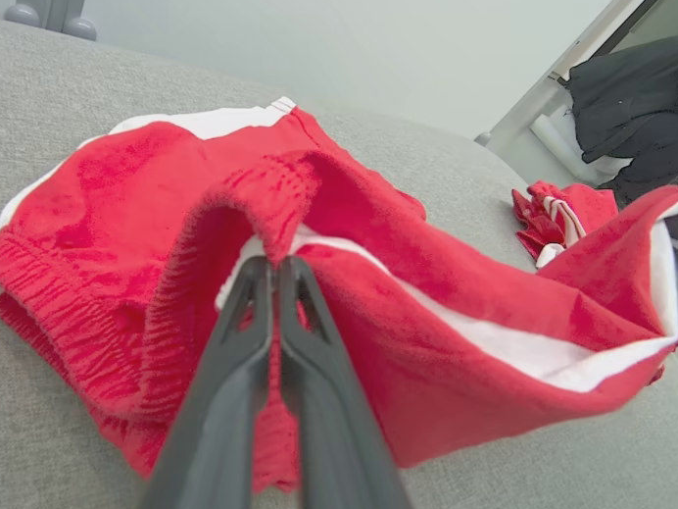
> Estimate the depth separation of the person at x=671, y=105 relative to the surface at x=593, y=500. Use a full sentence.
The camera's distance to the person at x=671, y=105 is greater than its distance to the surface at x=593, y=500 by 180.2 cm.
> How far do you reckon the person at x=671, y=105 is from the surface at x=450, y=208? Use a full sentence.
The vector from the person at x=671, y=105 to the surface at x=450, y=208 has a length of 215.6 cm.
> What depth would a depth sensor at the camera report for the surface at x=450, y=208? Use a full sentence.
From the viewpoint of this photo, the surface at x=450, y=208 is 45.1 cm away.
